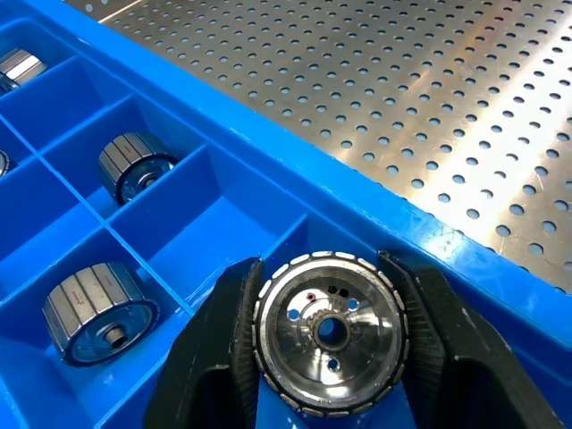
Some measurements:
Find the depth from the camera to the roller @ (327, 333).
9.2 centimeters
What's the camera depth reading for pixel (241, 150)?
13.9 centimeters
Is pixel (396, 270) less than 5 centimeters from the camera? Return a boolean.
false
